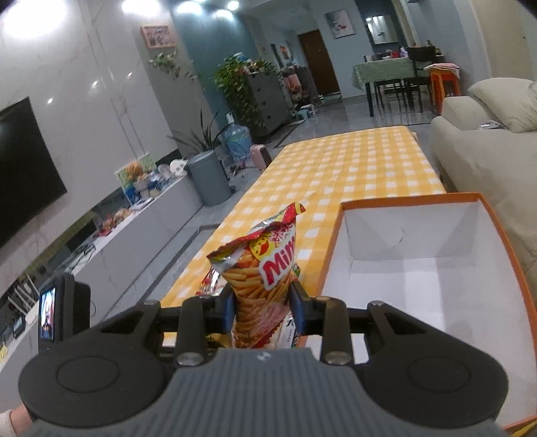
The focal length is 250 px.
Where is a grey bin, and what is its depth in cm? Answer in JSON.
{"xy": [205, 169], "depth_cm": 185.2}
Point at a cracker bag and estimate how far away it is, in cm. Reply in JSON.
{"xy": [256, 263], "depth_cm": 11.1}
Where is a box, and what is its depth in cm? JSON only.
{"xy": [439, 258], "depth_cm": 32.7}
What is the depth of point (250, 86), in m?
2.865
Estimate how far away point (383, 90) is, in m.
3.517
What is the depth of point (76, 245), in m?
1.470
